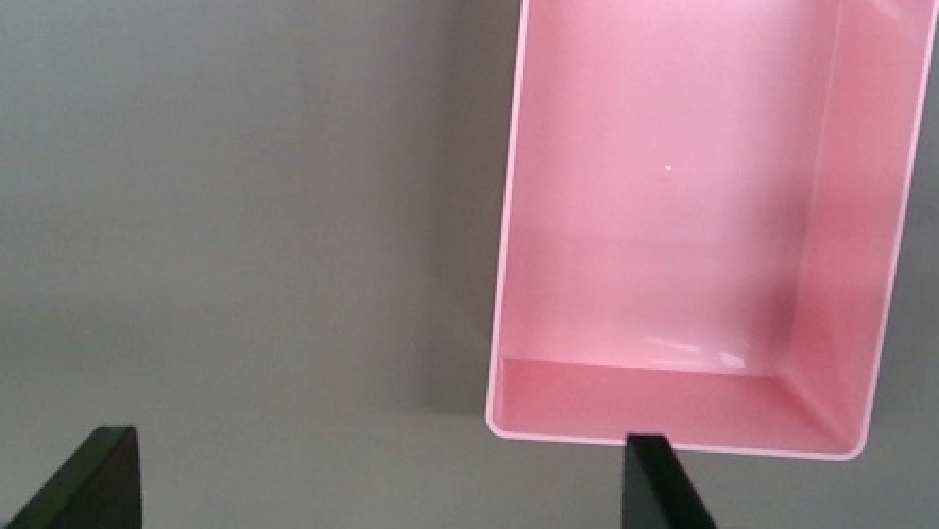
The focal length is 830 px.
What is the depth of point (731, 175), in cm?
59.2
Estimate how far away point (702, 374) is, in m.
0.612
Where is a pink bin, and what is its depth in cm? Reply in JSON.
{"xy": [719, 94], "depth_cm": 58.3}
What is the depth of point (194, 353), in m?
0.616
